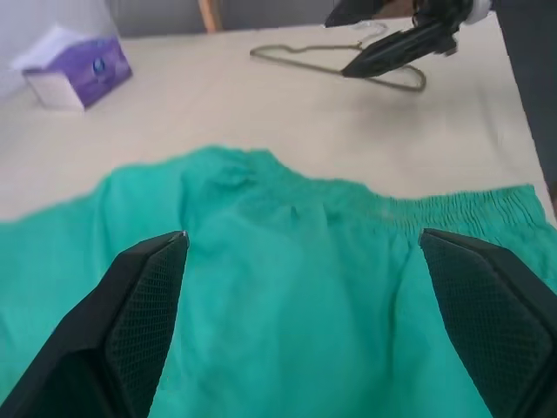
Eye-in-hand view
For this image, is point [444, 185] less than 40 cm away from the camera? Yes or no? Yes
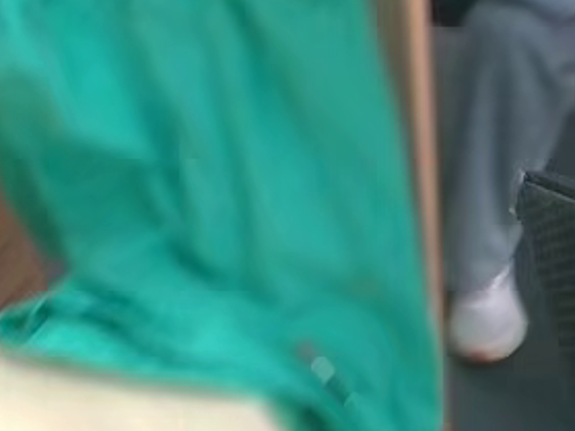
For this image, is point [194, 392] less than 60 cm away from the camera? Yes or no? Yes
